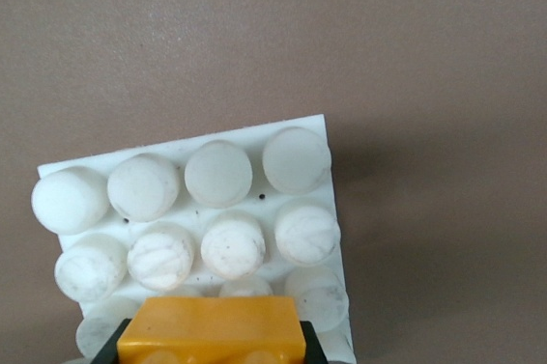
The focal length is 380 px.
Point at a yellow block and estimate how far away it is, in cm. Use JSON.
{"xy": [211, 347], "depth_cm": 11.2}
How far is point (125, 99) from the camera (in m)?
0.158
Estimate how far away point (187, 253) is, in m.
0.148
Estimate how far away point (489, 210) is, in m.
0.172
